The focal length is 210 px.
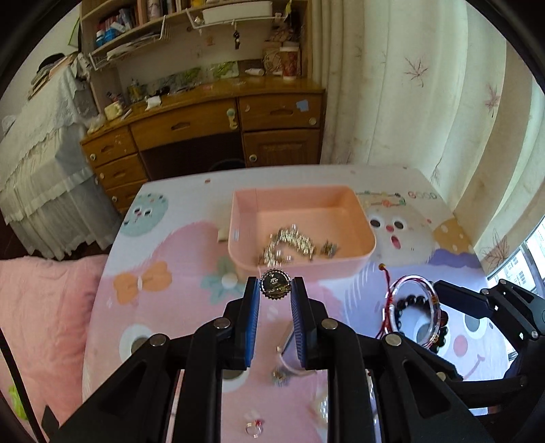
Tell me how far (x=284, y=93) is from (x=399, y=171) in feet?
1.745

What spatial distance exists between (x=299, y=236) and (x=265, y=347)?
0.503 ft

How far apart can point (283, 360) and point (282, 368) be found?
1.9 cm

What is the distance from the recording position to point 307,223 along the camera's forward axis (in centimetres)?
31.3

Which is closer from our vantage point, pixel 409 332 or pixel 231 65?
pixel 409 332

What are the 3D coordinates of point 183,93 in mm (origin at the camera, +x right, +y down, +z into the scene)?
(-423, -661, 781)

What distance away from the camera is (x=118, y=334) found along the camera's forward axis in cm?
20.6

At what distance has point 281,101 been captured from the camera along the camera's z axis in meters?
0.701

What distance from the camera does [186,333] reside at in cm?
21.4

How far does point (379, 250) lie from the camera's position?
0.274 m

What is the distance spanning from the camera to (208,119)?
0.729 meters

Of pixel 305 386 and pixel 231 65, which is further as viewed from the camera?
pixel 231 65

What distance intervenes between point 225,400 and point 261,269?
152 millimetres

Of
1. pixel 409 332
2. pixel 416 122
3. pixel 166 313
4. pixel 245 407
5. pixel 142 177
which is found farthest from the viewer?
pixel 142 177

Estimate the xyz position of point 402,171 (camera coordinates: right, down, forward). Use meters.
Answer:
(0.302, -0.136, 0.401)

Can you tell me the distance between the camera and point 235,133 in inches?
32.61

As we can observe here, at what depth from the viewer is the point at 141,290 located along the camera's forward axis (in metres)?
0.250
